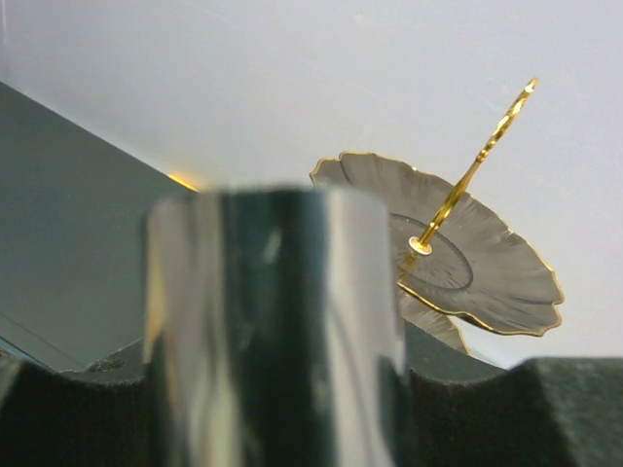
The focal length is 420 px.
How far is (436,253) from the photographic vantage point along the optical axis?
0.286m

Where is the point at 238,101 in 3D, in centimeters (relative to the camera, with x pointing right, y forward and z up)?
(-9.5, 54.8, 17.1)

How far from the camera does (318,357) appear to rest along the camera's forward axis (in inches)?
2.68

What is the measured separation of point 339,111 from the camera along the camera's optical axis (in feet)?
1.678

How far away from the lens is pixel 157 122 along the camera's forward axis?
0.604 meters

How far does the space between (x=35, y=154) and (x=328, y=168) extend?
40.1 cm

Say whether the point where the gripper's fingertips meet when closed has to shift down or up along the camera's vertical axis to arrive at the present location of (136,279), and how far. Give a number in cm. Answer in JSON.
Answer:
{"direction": "down", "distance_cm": 2.8}

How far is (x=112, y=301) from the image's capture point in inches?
14.95

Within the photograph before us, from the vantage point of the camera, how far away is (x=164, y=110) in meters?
0.591

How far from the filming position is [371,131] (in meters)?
0.511

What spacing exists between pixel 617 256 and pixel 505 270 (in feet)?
0.983

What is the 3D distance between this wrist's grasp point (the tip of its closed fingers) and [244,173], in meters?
0.467

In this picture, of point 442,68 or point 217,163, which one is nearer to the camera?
point 442,68

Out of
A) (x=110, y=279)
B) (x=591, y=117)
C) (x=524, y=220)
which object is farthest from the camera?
(x=524, y=220)

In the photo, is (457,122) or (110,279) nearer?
(110,279)

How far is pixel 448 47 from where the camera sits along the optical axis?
44.3cm

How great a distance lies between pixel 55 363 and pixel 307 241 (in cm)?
33.2

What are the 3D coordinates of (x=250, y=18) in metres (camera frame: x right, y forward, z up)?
(-0.072, 0.493, 0.251)

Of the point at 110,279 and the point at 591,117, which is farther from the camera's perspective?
the point at 591,117

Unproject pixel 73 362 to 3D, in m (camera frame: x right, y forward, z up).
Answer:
(-0.189, 0.325, -0.103)

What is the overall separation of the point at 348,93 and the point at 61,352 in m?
0.394

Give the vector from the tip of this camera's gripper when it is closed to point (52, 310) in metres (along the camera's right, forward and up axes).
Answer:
(-0.215, 0.201, -0.049)

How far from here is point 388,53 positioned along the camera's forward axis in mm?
465

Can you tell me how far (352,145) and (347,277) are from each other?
468 millimetres

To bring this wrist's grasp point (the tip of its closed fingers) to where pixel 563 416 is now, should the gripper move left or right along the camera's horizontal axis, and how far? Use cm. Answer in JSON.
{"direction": "right", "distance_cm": 2.7}

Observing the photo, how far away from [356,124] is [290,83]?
0.095 meters

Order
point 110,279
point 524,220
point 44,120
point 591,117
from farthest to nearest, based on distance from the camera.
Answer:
point 44,120
point 524,220
point 591,117
point 110,279
